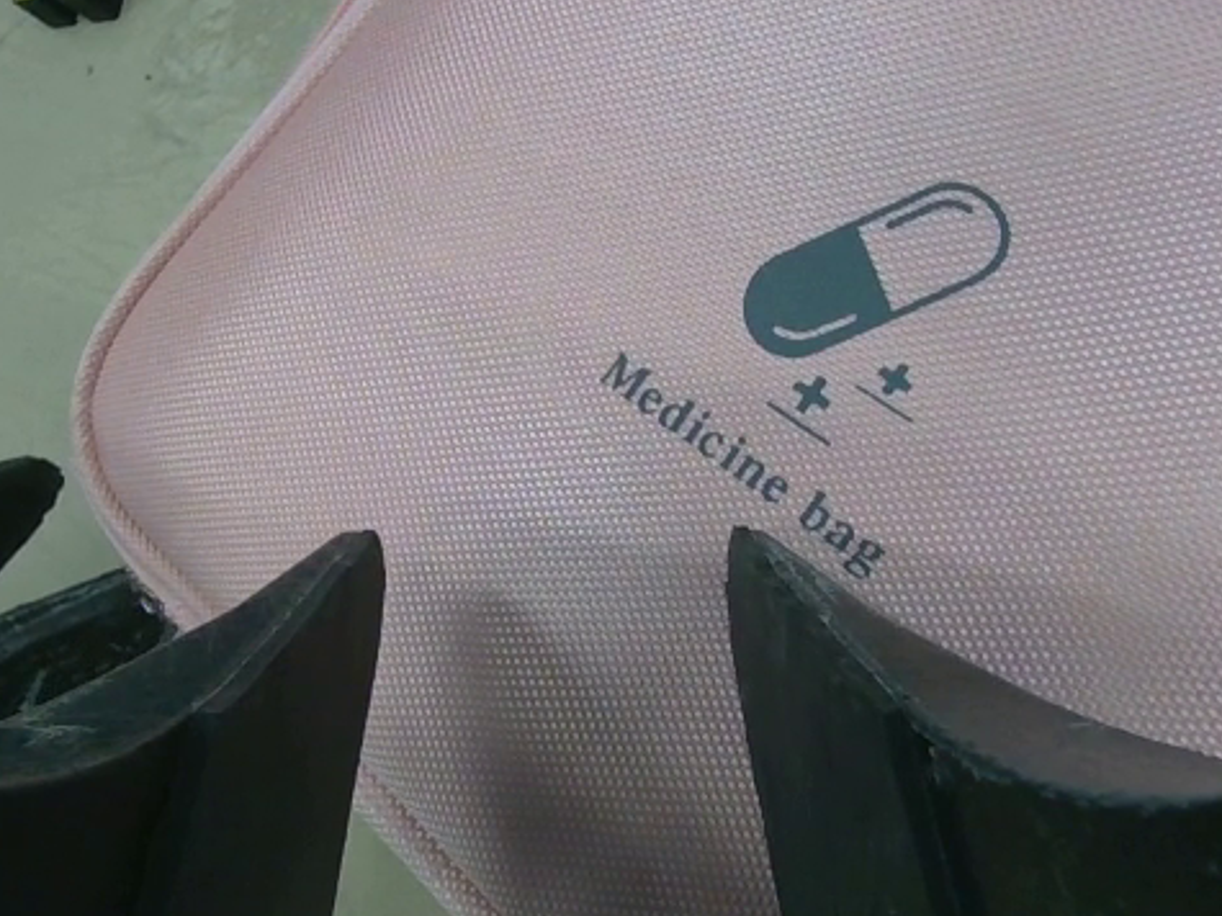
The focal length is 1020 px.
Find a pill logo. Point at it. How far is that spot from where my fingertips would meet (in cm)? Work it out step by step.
Where the fingertips would meet: pixel (548, 555), depth ≈ 14.9 cm
Pill logo: pixel (906, 256), depth ≈ 14.6 cm
Ahead = object depth - fingertip depth = 14.6 - 14.9 = -0.3 cm
Right of the fingertips ≈ 5.2 cm
Down from the fingertips ≈ -4.3 cm
Distance = √(ahead² + right² + down²) = √((-0.3)² + 5.2² + (-4.3)²) = 6.8 cm
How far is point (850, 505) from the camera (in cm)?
14.2
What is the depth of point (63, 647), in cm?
19.8
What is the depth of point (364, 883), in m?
0.265
